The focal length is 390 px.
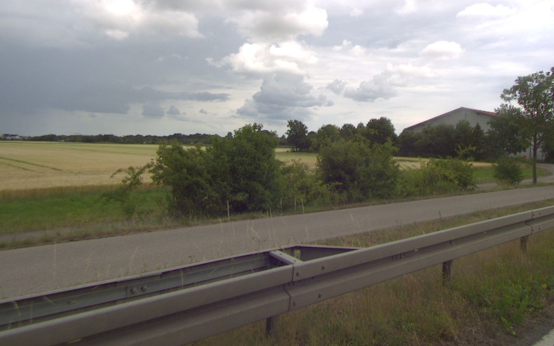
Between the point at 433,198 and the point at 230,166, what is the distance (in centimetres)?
712

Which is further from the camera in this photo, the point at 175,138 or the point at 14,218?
the point at 14,218

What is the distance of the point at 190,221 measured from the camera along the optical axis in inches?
328

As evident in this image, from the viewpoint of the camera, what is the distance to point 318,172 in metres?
13.2

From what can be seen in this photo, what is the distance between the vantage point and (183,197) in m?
10.5

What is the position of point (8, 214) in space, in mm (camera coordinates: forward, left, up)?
(14844, 9510, -1415)

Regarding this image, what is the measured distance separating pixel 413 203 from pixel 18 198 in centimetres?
1640

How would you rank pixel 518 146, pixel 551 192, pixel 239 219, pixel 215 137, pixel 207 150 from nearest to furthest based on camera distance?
pixel 239 219 < pixel 215 137 < pixel 207 150 < pixel 551 192 < pixel 518 146

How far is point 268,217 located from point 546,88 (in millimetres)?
21835

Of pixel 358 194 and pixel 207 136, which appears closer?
pixel 207 136

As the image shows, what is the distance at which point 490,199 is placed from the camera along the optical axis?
504 inches

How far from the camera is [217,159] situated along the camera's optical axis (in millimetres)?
9839

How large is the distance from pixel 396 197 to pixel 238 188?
6.31 metres

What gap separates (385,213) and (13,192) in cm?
1671

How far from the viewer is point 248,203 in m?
10.2

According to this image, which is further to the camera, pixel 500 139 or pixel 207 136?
pixel 500 139

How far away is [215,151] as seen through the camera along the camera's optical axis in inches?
410

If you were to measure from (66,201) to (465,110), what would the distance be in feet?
245

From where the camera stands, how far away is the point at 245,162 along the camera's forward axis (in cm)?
1029

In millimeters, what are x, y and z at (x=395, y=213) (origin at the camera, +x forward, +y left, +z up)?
(9624, -2969, -988)

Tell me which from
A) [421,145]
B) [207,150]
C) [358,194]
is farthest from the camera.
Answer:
[421,145]

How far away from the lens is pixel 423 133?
6880 cm

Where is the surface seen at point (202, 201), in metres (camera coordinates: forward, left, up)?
(10.54, 1.96, -0.72)
